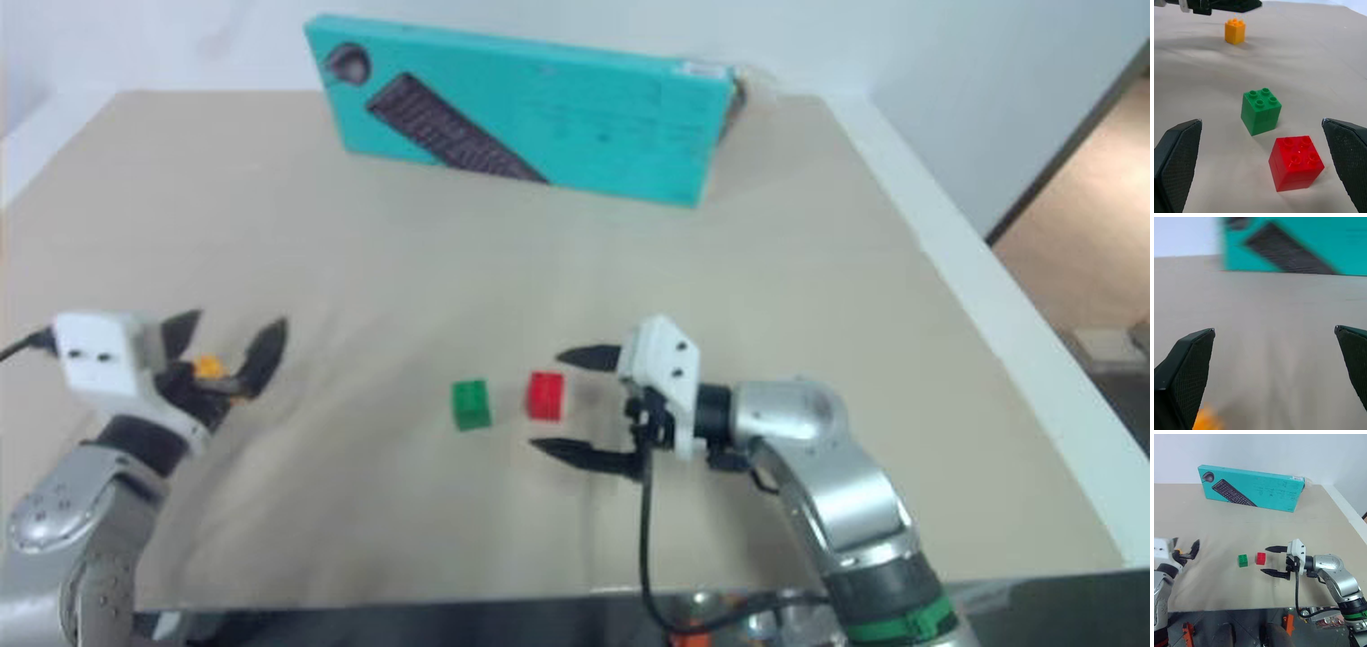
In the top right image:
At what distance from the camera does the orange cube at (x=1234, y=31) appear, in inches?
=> From the lens, the orange cube at (x=1234, y=31) is about 13 in away.
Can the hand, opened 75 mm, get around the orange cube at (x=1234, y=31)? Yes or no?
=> yes
